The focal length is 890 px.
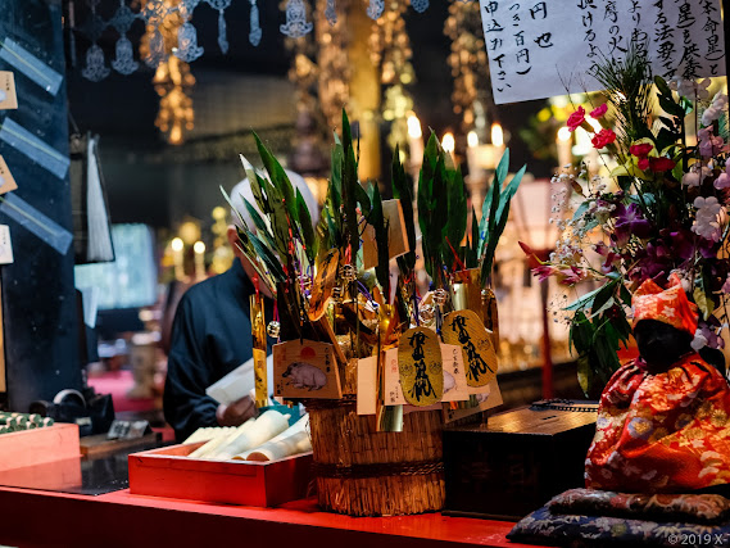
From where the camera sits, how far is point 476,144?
4.06m

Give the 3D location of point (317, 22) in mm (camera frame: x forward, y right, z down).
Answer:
(3880, -206, -1091)

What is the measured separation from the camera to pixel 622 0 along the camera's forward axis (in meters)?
1.73

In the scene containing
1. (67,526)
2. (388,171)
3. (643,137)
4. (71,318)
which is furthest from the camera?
(388,171)

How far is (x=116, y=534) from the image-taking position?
72.8 inches

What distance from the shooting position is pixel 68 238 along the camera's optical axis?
11.1 ft

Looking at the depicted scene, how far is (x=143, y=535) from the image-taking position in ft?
5.88

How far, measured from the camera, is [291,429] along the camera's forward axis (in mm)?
1937

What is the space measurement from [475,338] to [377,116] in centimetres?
264

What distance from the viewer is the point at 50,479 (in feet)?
7.31

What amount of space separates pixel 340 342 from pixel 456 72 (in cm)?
265

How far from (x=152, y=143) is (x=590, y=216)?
97.5 inches

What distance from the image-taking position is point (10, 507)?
6.86 ft

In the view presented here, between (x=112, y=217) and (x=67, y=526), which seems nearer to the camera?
(x=67, y=526)

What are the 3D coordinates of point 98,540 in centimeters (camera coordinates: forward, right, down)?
(188, -56, 56)

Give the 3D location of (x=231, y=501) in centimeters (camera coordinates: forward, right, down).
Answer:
(176, -26, 45)

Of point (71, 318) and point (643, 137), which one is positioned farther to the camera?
point (71, 318)

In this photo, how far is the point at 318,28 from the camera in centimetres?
389

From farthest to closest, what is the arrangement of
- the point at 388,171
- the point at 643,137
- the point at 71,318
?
the point at 388,171, the point at 71,318, the point at 643,137

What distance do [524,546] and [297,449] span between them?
2.09 ft

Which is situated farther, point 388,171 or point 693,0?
point 388,171

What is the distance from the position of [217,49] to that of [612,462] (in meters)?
2.77

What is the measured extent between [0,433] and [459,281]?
1.60m
